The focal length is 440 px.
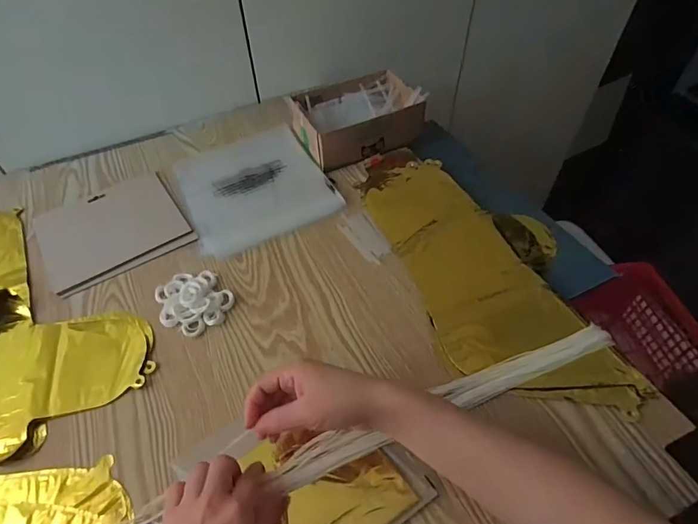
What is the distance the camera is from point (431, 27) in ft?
3.230

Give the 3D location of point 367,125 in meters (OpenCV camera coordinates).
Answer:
(0.026, -0.210, 0.671)

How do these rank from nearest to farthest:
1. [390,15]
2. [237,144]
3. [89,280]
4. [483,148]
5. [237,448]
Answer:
[237,448] → [89,280] → [237,144] → [390,15] → [483,148]

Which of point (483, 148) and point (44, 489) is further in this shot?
point (483, 148)

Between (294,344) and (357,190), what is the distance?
27.4cm

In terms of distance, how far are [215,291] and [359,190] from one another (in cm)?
26.7

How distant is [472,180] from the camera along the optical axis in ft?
3.934

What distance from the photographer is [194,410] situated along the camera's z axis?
44.7 centimetres

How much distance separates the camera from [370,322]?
0.517 m

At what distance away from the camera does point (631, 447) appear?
1.422 ft

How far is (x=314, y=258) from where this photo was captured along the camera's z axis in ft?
1.900

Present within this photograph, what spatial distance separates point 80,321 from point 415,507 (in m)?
0.434

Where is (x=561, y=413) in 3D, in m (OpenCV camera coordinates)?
(0.208, 0.150, 0.453)

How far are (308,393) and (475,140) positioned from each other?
0.986m

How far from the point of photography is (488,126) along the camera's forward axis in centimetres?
112.6

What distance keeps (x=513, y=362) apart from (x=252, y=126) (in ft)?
1.876

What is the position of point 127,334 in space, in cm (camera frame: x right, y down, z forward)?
(-26.5, 8.7, 49.9)

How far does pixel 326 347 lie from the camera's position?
497 millimetres

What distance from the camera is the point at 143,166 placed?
71.1 centimetres

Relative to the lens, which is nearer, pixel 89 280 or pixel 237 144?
pixel 89 280

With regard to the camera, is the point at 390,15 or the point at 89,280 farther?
the point at 390,15

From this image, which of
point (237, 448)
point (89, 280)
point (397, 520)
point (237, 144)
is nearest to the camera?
point (397, 520)

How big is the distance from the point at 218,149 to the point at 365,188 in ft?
0.879
